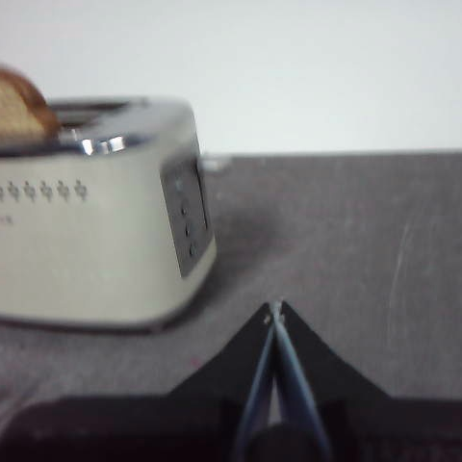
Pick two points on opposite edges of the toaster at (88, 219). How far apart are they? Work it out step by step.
True size ≈ 20.4 cm
Edges: (88, 101), (88, 325)
Size in pixels = 325 - 101 = 224 px
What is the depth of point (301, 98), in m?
0.753
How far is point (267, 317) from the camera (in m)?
0.116
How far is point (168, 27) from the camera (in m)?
0.735
